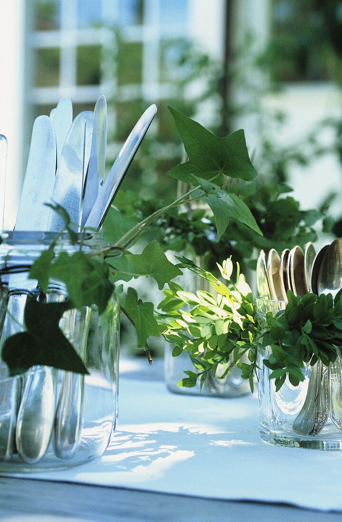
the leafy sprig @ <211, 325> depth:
59 centimeters
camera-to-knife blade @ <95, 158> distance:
57 centimeters
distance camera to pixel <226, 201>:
54 centimeters
